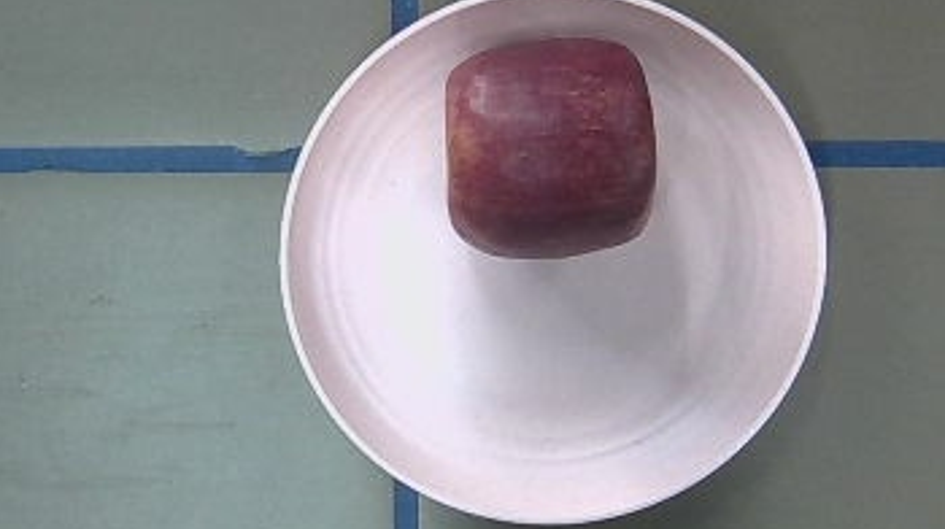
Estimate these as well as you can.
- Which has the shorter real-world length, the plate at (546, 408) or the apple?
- The apple.
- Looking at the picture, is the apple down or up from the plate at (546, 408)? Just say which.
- Up.
